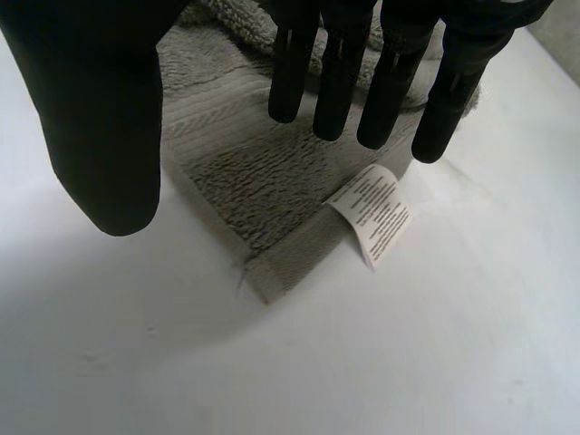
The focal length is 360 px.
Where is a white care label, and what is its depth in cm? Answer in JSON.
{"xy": [373, 213], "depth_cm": 17.7}
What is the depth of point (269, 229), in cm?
14.7
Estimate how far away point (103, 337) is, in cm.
11.1
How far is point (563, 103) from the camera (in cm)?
46.9
